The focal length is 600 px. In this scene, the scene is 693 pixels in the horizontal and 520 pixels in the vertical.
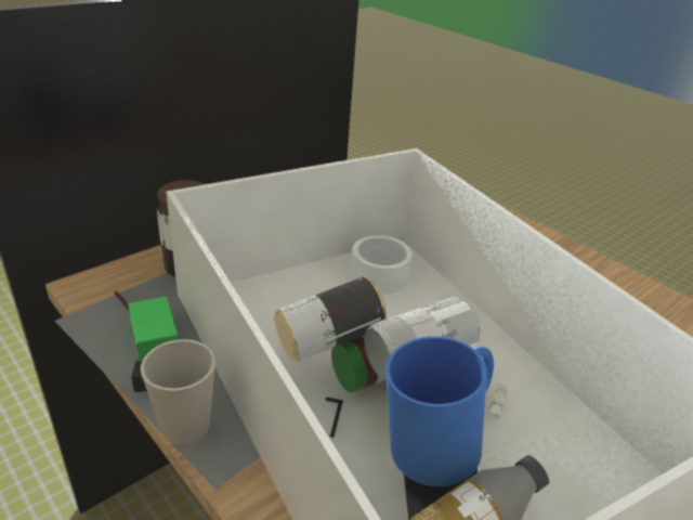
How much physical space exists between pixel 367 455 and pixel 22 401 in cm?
146.6

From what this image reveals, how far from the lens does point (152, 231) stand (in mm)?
1230

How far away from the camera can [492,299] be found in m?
0.869

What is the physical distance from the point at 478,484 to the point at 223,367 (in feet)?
1.107

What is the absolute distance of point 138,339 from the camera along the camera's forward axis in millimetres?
754

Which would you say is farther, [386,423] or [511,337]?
[511,337]

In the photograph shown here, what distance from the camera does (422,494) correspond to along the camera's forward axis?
22.49 inches

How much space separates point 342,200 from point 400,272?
0.474 ft

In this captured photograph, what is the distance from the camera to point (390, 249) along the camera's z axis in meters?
0.963

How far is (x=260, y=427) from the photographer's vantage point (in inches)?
24.81

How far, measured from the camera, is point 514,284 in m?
0.818

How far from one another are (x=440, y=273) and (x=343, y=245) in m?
0.163

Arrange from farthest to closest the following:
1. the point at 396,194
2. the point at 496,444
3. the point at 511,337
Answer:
the point at 396,194
the point at 511,337
the point at 496,444

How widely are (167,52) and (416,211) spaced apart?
1.744ft

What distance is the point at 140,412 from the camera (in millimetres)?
706

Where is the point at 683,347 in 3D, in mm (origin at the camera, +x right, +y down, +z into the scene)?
(345, 89, 614)

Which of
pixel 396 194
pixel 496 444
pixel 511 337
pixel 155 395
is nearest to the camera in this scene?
pixel 155 395

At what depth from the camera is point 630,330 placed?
0.668 metres

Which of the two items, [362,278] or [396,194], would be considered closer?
[362,278]

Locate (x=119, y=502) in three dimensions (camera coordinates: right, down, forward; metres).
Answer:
(-0.569, 0.607, 1.507)

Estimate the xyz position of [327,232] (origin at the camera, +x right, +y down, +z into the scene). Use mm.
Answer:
(-30, -44, 953)

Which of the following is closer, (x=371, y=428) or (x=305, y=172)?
(x=371, y=428)

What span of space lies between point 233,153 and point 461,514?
95.2cm
